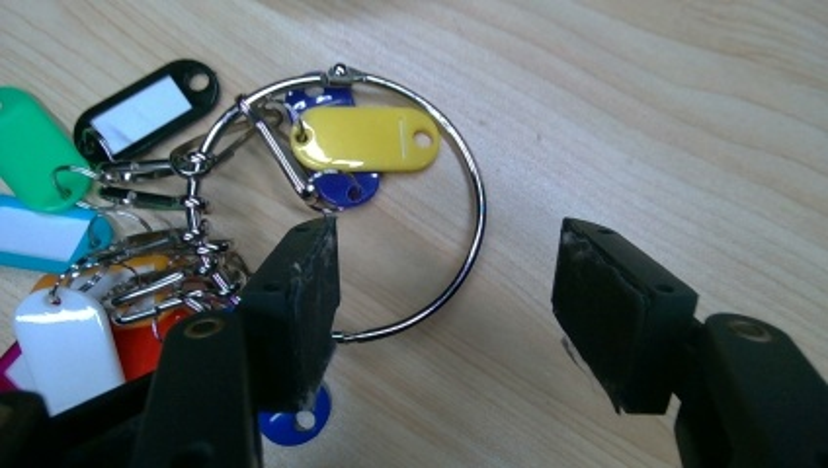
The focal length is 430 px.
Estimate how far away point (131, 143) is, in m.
0.134
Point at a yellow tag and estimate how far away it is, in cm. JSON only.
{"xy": [346, 139], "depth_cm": 13.4}
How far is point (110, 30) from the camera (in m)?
0.142
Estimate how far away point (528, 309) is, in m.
0.140
